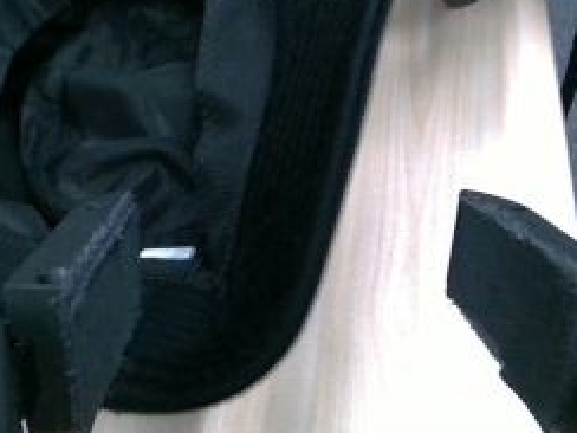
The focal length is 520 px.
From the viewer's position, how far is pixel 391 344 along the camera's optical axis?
217 mm

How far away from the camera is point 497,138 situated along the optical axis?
10.21 inches

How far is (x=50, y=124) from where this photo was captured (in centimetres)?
27.0

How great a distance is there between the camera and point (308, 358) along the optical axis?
0.216 m

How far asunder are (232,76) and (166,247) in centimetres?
9.5

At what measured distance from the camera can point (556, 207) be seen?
24.0 cm

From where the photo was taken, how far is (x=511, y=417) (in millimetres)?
201

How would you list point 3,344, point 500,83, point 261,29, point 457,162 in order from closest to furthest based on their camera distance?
1. point 3,344
2. point 261,29
3. point 457,162
4. point 500,83

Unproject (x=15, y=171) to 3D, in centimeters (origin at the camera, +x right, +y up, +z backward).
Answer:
(-13.5, 2.2, -24.3)

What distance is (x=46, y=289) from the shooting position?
2.60 inches

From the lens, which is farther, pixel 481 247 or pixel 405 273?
pixel 405 273

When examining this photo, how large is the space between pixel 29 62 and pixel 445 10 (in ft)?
0.789

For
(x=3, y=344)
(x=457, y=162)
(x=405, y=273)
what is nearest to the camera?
(x=3, y=344)

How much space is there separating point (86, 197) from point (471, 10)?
24.2 cm

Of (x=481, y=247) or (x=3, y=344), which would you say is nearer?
(x=3, y=344)

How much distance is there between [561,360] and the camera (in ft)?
0.245

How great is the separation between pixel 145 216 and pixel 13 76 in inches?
4.10

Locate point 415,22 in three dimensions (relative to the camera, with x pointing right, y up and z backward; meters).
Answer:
(0.074, 0.114, -0.301)

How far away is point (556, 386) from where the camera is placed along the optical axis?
2.98 inches

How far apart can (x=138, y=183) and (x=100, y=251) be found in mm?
180

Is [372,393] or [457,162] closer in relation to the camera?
[372,393]

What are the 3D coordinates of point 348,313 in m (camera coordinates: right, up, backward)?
(0.025, -0.041, -0.224)

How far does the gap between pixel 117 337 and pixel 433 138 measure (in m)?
0.212
